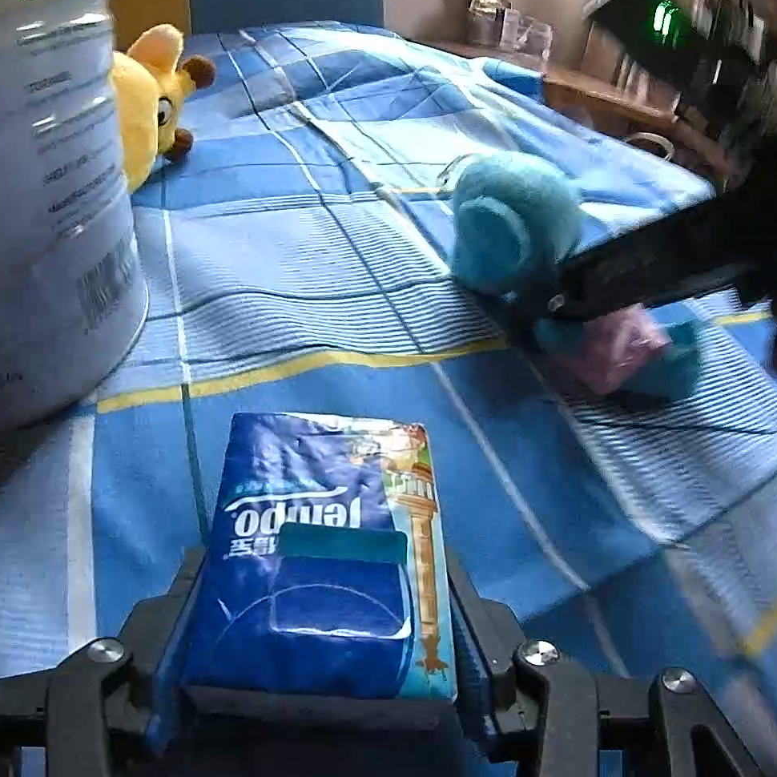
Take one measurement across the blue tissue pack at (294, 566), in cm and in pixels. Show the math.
Actual size ~ 4.8 cm
Opposite edges: (204, 561), (446, 577)
Size in the image = sqrt((446 - 204)**2 + (577 - 561)**2) = 243 px
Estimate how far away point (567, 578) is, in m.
0.126
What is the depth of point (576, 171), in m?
0.368
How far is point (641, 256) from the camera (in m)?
0.106
